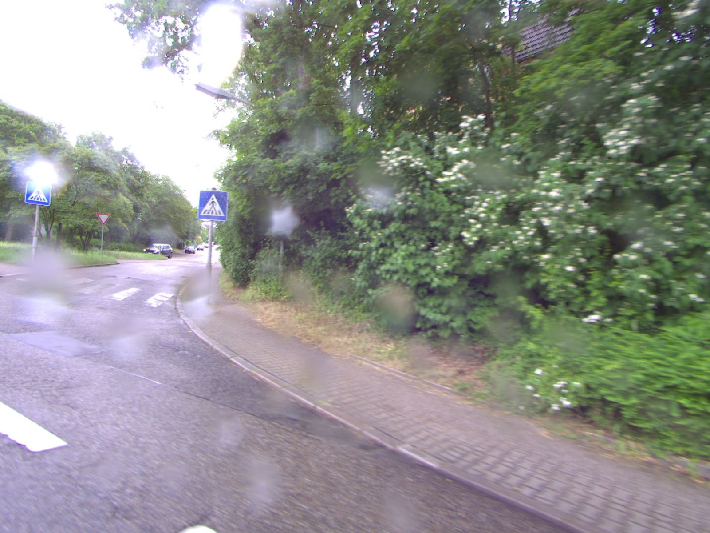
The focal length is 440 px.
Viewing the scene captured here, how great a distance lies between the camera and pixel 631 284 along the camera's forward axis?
5.11 meters

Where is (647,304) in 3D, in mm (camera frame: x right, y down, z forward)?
(3233, 404, 4898)

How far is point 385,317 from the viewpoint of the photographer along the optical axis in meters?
7.97

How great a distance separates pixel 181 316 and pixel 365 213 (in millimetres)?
5533

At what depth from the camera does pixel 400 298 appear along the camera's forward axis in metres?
7.29

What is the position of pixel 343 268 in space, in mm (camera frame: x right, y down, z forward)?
(-268, 38, 10330)

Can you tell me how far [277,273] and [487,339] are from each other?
7.29 meters

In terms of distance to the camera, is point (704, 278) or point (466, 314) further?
point (466, 314)

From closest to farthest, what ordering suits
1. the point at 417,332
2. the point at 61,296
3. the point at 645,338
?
the point at 645,338, the point at 417,332, the point at 61,296

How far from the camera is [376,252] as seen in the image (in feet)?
25.0

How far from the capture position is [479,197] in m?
6.27

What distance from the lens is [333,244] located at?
10489 mm

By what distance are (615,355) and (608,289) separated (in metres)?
1.08

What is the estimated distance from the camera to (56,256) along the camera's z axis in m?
19.2

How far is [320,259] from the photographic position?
1028 cm

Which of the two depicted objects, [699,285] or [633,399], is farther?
[699,285]

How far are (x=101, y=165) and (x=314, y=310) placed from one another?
664 inches

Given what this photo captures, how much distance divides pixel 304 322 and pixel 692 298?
22.4ft

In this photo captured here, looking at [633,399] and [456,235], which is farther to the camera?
[456,235]

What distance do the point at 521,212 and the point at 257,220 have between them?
9.07 m

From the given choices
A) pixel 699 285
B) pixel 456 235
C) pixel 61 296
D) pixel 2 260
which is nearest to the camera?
pixel 699 285

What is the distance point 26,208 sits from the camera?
1928cm

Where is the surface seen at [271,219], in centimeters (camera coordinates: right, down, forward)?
(-275, -150, 1443)
